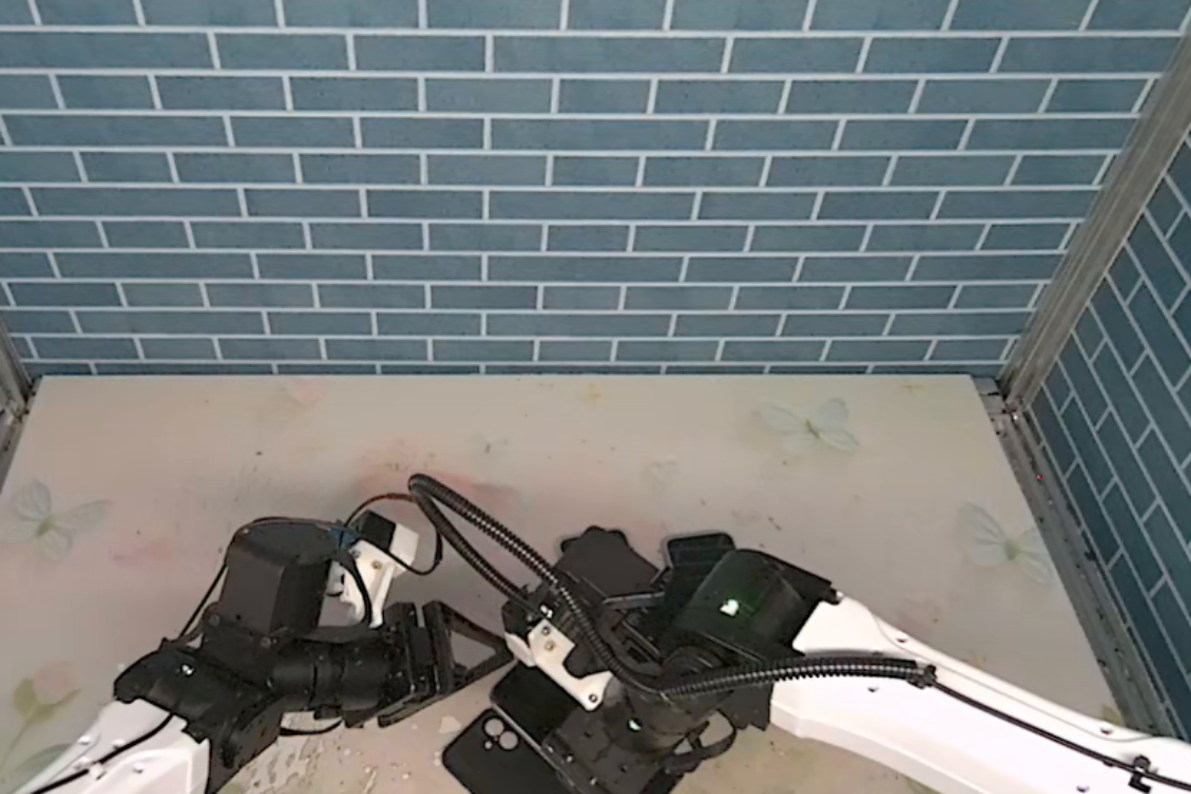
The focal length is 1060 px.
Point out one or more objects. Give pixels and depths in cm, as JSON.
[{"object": "black phone case", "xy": [528, 788], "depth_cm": 92.6}]
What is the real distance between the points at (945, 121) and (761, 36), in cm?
21.0
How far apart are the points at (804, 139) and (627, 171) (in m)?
0.173
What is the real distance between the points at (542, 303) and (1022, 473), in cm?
57.6
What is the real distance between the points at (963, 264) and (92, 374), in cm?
100.4
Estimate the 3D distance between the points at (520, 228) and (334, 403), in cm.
29.9
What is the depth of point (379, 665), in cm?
71.2
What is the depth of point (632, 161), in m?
1.049
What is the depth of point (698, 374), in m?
1.234
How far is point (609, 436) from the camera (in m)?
1.202
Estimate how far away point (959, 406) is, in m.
1.236
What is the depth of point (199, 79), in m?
0.977
